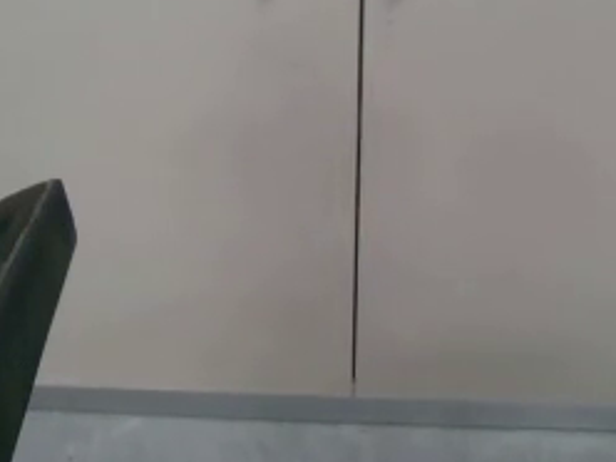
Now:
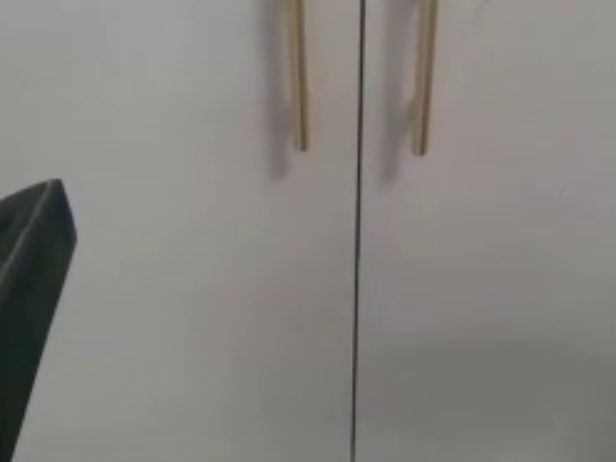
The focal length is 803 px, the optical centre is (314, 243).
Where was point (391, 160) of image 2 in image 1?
out of view
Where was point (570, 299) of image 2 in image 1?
[603, 156]
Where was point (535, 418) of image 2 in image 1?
[559, 313]
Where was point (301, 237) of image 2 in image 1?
[295, 75]
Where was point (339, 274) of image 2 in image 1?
[338, 125]
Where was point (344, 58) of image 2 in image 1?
out of view
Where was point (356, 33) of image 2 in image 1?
out of view
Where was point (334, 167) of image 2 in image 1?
out of view
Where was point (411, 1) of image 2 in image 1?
out of view
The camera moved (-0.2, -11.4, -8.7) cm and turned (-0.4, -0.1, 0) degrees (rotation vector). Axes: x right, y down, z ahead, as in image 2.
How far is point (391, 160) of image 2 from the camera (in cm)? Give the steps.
Match in image 1: out of view, so can't triangulate
Depth: about 58.2 cm
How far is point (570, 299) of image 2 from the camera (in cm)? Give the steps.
Match in image 1: (603, 156)
Lens distortion: small
Without the rotation = (603, 156) rotated by (0.4, 0.1, 0) degrees = (605, 150)
Parallax in y = 150 - 299 = -149 px
Pixels from centre = 150 - 243 = -93 px
Depth = (focal length * move down - pixels from centre * move ahead) / parallax = (803 * (-11.4) - (-93) * (-8.7)) / (-149) = (-9154.2 - 809.1) / (-149) = -9963.3 / (-149) = 66.9 cm
